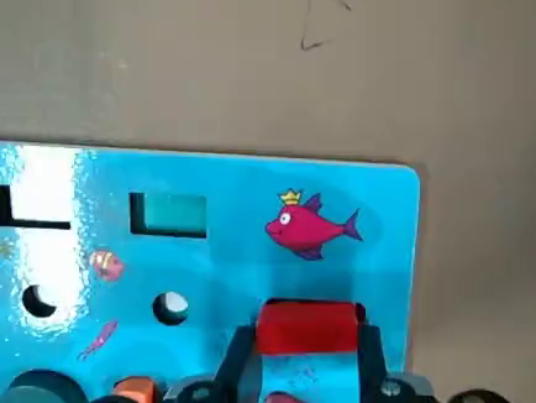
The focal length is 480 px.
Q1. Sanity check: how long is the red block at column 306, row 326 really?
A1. approximately 3.3 centimeters

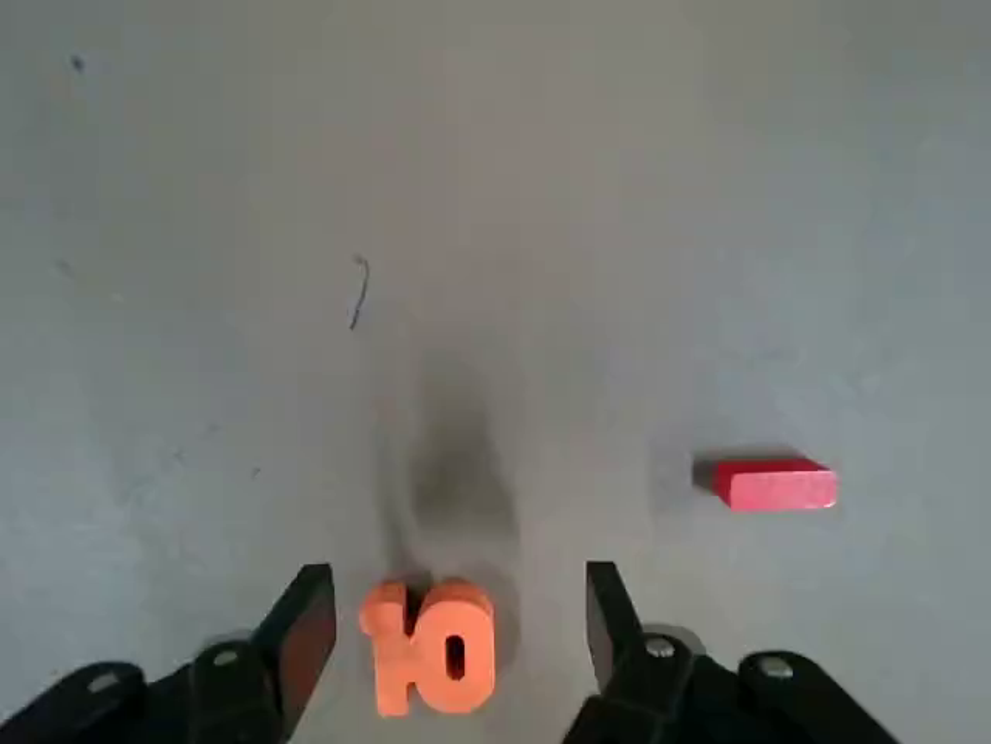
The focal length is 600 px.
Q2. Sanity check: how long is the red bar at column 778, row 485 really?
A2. approximately 3.4 centimeters

